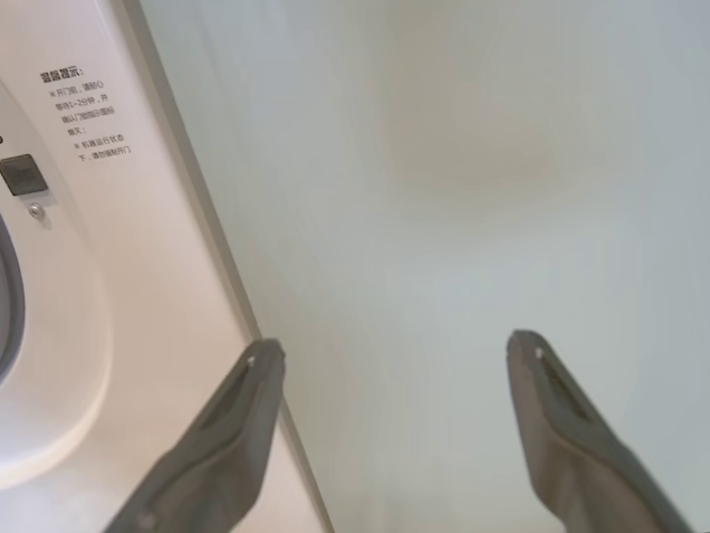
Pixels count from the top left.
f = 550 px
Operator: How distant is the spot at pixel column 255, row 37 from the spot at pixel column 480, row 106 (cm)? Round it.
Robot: 11
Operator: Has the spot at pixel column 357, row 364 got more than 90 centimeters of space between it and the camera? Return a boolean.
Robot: false
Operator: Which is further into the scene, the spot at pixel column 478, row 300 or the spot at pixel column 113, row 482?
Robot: spot at pixel column 113, row 482
